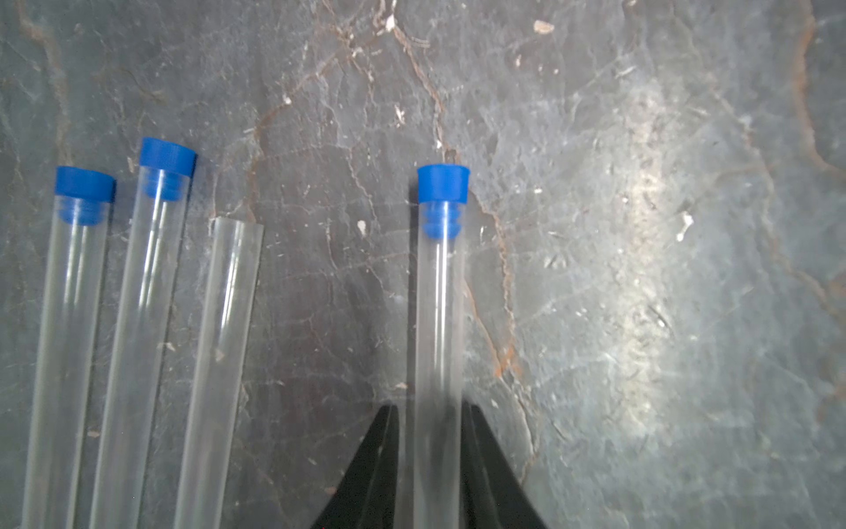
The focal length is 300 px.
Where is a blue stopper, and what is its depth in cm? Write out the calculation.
Position in the image: (83, 188)
Endpoints: (80, 224), (86, 170)
Apparent span = √((86 - 80)² + (224 - 170)²) = 54 px
True span ≈ 2.1 cm
Depth = focal length × true span / apparent span = 300 × 2.1 / 54 = 11.7 cm
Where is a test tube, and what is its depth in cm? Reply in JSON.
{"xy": [444, 179], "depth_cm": 9.3}
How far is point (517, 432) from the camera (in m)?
0.09
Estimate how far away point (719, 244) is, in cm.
8.6
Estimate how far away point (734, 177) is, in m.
0.09
